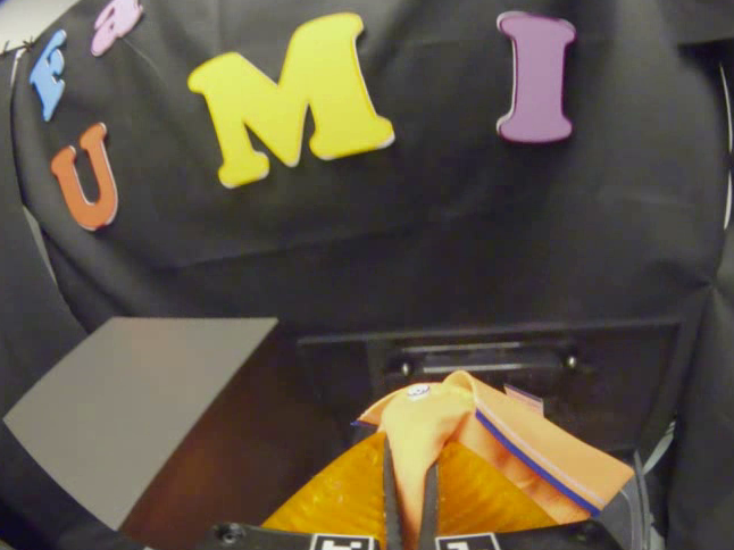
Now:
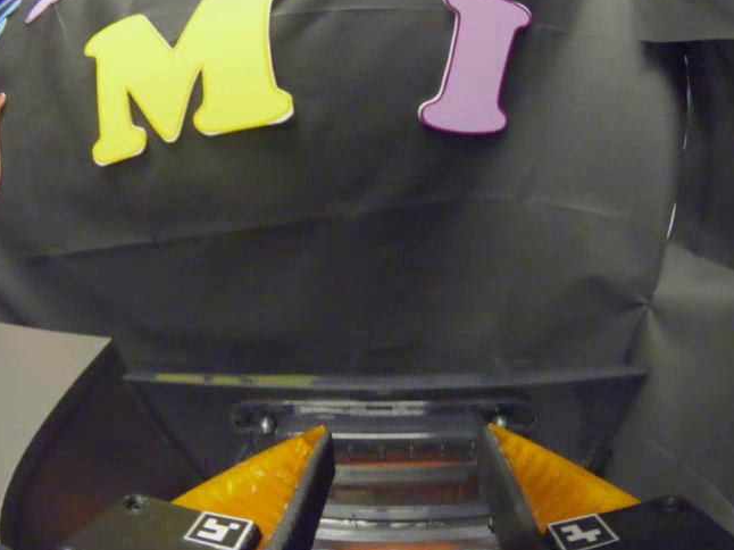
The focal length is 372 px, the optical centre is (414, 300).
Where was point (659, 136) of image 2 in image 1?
[702, 129]
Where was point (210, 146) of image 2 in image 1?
[325, 166]
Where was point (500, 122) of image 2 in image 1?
[567, 129]
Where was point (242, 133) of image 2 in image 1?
[354, 156]
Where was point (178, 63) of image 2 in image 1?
[286, 97]
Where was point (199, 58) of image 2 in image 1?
[304, 93]
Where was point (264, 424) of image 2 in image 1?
[404, 368]
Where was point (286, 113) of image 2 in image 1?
[390, 137]
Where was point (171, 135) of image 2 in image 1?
[292, 160]
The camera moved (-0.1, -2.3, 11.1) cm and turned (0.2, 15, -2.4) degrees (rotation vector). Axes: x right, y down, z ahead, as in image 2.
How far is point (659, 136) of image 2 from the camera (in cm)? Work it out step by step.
Same point in image 1: (702, 129)
Lens distortion: too large to triangulate
Estimated depth ≈ 44.6 cm
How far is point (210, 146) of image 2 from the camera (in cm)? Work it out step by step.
Same point in image 1: (325, 166)
Lens distortion: too large to triangulate
Estimated depth ≈ 43.5 cm
